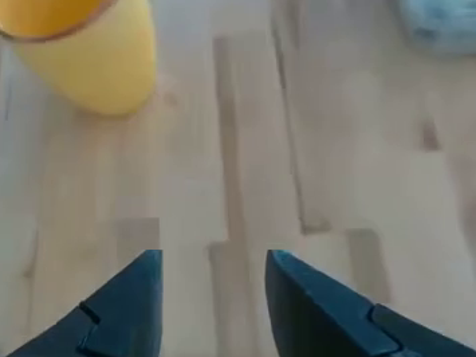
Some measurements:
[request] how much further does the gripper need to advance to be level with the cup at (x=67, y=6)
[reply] 20 centimeters
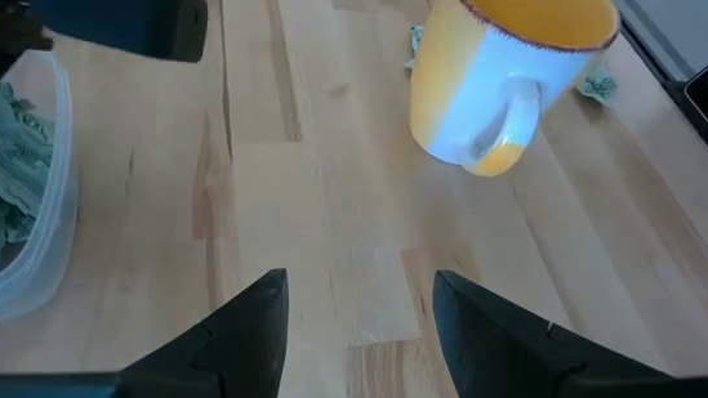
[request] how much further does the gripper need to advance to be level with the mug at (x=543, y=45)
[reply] 10 centimeters
